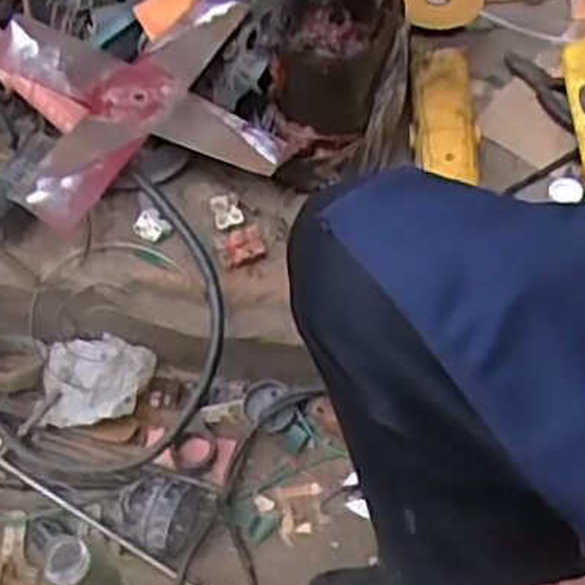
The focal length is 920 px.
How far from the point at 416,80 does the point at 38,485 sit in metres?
0.571

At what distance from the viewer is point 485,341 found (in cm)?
47.1

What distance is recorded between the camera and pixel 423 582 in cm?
71.4

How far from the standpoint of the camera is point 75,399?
0.980 meters

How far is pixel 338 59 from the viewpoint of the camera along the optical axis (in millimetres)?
853

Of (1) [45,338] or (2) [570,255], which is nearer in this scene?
(2) [570,255]

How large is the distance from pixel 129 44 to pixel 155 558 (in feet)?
1.821

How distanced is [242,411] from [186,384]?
7.0cm

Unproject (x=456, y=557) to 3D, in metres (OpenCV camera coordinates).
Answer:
(0.116, 0.186, 0.646)

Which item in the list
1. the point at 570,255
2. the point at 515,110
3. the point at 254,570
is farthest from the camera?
the point at 515,110

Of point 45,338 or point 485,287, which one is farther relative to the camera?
point 45,338

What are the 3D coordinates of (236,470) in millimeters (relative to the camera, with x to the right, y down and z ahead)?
(-58, 184, 959)

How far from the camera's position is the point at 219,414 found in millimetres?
995

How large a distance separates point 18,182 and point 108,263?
0.385 ft

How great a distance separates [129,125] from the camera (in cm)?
92.4

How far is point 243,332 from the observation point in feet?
3.200

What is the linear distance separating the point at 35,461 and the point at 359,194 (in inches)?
23.31

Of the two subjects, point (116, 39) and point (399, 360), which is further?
point (116, 39)

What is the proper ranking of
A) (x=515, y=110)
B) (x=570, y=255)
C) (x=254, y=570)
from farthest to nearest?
(x=515, y=110) → (x=254, y=570) → (x=570, y=255)

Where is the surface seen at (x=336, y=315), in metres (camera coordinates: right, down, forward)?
(0.024, 0.012, 0.492)

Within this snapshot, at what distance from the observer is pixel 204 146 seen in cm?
90.5

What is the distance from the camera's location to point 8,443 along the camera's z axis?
94.8 centimetres

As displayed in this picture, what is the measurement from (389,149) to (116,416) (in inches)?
15.59
